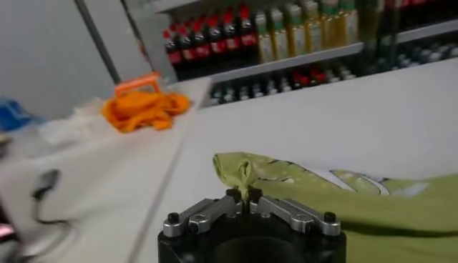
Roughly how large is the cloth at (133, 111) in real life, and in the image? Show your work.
Physical span: about 23.1 cm
Opposite edges: (101, 111), (184, 111)
Apparent span = 184 - 101 = 83 px
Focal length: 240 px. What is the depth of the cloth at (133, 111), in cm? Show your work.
Depth = focal length * physical span / apparent span = 240 * 23.1 / 83 = 66.8 cm
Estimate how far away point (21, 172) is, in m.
0.612
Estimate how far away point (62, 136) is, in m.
0.755
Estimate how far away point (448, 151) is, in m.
0.327
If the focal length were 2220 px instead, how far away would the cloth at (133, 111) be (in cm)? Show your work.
Depth = focal length * physical span / apparent span = 2220 * 23.1 / 83 = 617.9 cm
